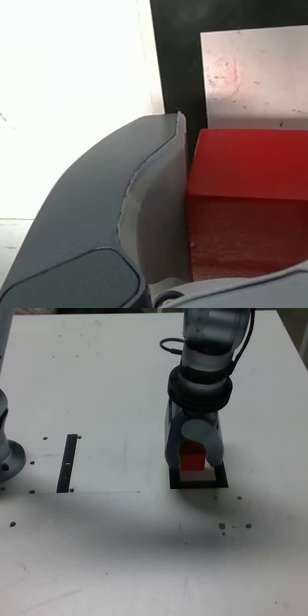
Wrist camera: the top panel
The spot at (x=181, y=94) — depth?
Answer:
~171 millimetres
The spot at (x=190, y=71) — depth?
Answer:
~166 millimetres
The spot at (x=29, y=15) — depth?
Answer:
~167 millimetres
The spot at (x=127, y=48) — depth?
Answer:
~166 millimetres
The spot at (x=111, y=41) — depth?
Answer:
~166 millimetres
